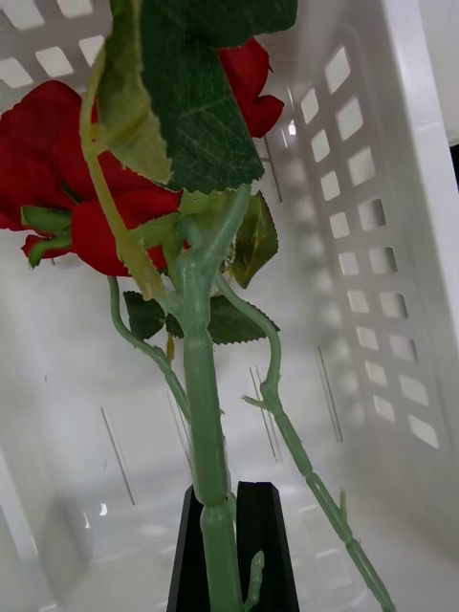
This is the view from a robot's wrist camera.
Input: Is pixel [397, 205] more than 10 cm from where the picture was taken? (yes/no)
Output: yes
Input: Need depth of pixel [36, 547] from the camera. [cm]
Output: 23.4
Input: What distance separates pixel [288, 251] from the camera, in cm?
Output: 25.7
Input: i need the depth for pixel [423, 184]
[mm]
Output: 157
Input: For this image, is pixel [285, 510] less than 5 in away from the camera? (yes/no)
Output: no
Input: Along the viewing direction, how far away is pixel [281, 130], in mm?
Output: 250
